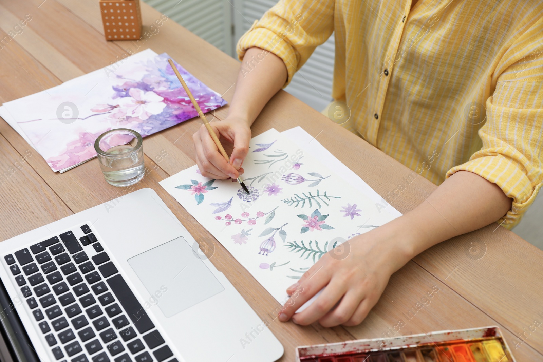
Query: closer to camera: the laptop trackpad seen at (175, 276) or the watercolor painting of pink flowers seen at (108, 106)?
Result: laptop trackpad
Query: Estimate the camera's range to the wooden-handled paintbrush seen at (205, 121). Measure in inches. Round it. Just the number.
Result: 33
Query: The laptop key seen at (130, 303) or the white paper sheet seen at (282, 208): which one is farther away from the camera?
Result: white paper sheet
Query: How long would a straight line from the white paper sheet seen at (282, 208) to the wooden-handled paintbrush seen at (205, 121) be? Measure in inches. Round it. Just the number.
Result: 7
Query: How far away does point (196, 265) sit from the point where this was shot? Measure in inches. Round it. Just the number.
Result: 29
